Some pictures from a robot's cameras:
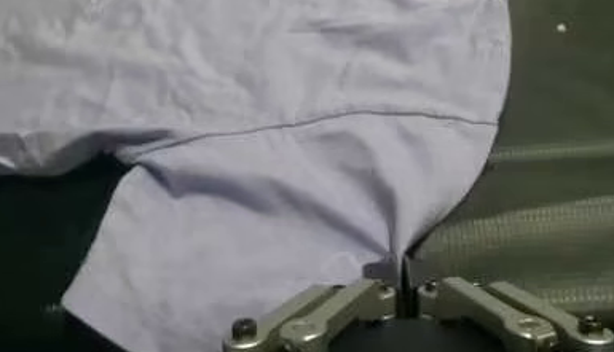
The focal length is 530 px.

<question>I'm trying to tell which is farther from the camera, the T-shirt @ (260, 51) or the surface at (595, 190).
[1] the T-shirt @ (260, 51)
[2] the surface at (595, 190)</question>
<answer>1</answer>
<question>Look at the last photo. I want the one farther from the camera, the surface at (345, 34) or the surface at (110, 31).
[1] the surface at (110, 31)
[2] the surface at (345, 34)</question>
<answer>1</answer>
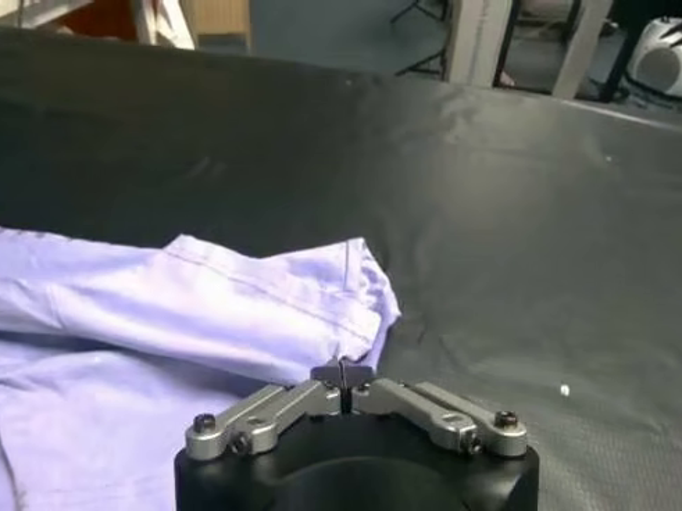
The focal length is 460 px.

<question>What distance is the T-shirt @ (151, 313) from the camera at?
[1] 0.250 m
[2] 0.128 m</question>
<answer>1</answer>
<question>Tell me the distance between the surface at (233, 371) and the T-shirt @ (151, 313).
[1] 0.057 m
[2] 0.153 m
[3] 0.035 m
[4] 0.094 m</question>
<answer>1</answer>
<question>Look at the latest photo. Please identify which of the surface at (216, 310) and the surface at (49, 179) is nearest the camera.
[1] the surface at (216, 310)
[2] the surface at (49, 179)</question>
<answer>1</answer>
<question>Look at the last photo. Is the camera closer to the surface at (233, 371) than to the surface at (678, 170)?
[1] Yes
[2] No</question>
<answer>1</answer>
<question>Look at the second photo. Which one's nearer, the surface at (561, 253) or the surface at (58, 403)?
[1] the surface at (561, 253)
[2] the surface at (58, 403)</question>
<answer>2</answer>
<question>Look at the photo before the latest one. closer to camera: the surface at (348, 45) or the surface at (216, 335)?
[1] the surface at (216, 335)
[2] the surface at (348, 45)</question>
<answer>1</answer>
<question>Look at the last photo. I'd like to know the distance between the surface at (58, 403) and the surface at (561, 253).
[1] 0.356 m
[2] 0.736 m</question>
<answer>1</answer>
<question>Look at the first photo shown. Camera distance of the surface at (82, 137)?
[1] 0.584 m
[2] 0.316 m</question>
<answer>2</answer>
